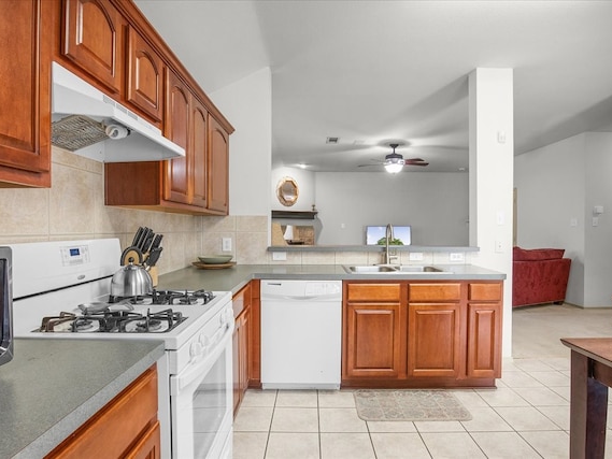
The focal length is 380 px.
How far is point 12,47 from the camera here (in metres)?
0.90

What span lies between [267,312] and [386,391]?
39.3 inches

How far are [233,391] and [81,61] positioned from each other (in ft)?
5.47

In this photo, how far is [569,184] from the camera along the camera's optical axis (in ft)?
19.0

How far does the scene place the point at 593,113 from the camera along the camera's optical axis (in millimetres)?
4624

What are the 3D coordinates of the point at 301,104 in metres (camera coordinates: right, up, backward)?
(-0.05, 1.40, -4.29)

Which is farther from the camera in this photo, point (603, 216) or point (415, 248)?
point (603, 216)

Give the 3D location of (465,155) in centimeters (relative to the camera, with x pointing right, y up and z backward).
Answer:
(289, 135, -694)

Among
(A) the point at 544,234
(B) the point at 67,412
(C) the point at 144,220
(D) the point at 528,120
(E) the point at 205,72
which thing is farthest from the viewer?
(A) the point at 544,234

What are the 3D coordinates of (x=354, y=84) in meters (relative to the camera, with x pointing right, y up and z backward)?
(0.47, 1.40, -3.68)

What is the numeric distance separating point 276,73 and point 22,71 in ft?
8.95

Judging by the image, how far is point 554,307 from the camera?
5.50 m

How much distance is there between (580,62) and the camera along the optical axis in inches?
130

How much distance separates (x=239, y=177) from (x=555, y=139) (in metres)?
5.25

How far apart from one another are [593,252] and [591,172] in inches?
45.2

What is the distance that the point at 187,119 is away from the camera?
2.23 metres

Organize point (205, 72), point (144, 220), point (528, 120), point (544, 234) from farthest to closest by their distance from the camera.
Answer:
point (544, 234) > point (528, 120) > point (205, 72) > point (144, 220)

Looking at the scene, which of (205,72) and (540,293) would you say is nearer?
(205,72)

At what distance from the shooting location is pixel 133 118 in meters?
1.35

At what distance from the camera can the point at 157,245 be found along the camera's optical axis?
6.80 ft

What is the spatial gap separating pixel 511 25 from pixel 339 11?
1238 mm

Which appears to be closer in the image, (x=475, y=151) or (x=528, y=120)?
(x=475, y=151)

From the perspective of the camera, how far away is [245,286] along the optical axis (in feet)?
8.09
